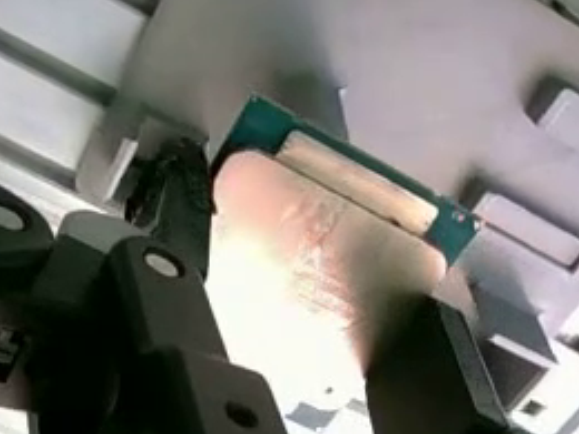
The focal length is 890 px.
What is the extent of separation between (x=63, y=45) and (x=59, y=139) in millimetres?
37

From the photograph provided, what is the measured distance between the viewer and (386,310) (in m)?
0.156

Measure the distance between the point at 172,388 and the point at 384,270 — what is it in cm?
7.1

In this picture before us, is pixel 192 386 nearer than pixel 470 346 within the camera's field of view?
Yes

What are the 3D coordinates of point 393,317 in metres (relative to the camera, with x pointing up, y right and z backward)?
(-0.018, 0.018, -0.157)

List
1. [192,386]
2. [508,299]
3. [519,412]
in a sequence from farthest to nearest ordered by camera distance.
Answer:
[519,412]
[508,299]
[192,386]

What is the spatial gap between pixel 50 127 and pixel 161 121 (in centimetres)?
4.6

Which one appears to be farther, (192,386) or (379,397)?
(379,397)

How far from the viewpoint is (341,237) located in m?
0.150

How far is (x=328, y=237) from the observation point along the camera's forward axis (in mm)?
149

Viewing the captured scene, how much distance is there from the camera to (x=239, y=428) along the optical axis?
0.085m

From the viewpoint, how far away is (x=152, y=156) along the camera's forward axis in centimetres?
34.4

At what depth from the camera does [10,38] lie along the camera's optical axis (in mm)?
339

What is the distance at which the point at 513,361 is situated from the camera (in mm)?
371

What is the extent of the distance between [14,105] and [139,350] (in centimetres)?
27.7

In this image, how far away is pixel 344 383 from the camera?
6.42 inches

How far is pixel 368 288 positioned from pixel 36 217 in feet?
0.207

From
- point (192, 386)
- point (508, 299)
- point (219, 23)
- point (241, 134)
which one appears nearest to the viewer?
point (192, 386)

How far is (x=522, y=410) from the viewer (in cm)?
42.1

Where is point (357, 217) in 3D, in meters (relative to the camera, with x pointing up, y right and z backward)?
(0.000, 0.011, -0.148)

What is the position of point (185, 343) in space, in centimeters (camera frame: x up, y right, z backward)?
(-1.5, -1.2, -10.0)

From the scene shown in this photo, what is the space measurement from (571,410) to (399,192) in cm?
31.2

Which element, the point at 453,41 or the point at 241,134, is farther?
the point at 453,41
